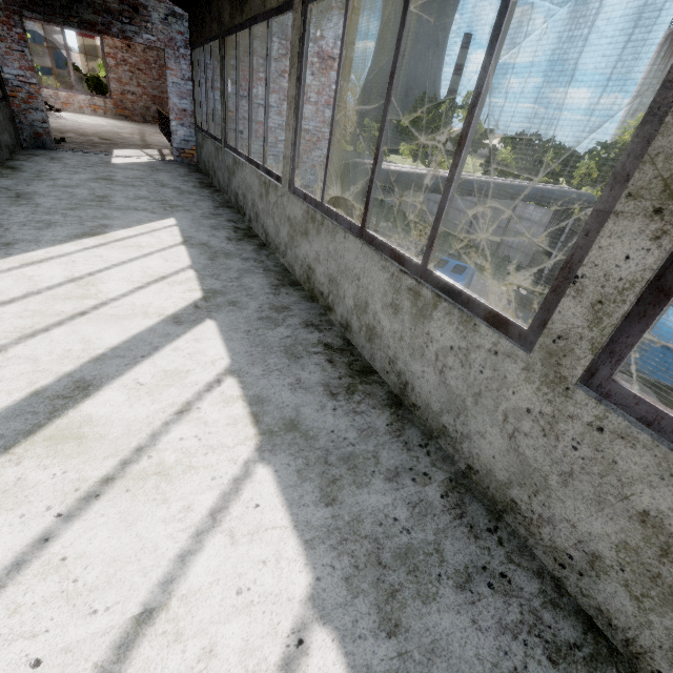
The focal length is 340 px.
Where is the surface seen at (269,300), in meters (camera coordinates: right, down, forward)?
(-0.63, -0.34, 3.18)

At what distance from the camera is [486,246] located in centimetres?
2425

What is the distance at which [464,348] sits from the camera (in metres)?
1.76

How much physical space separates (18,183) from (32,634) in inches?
247

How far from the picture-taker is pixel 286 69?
8469 mm

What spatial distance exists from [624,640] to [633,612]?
145mm

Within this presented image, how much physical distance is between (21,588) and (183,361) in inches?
51.8

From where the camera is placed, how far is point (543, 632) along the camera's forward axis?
4.25ft

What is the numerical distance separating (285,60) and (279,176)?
22.3 ft

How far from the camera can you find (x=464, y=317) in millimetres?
1731

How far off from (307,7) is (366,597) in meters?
4.01

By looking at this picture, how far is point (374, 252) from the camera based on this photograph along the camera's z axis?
234 centimetres

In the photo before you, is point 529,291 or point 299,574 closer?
point 299,574

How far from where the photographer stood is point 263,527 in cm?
146

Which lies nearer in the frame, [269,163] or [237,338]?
[237,338]

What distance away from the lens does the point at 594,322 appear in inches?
47.9

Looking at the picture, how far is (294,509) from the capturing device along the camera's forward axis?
5.06 feet

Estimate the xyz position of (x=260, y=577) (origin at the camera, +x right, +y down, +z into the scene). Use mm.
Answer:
(-294, 932, 1299)

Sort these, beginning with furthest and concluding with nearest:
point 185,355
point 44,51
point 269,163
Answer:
point 44,51 → point 269,163 → point 185,355

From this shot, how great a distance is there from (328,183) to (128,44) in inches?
702

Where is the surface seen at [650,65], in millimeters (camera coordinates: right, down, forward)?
(63431, -54719, 68000)

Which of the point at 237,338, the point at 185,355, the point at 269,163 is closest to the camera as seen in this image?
the point at 185,355

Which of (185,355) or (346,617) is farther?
(185,355)
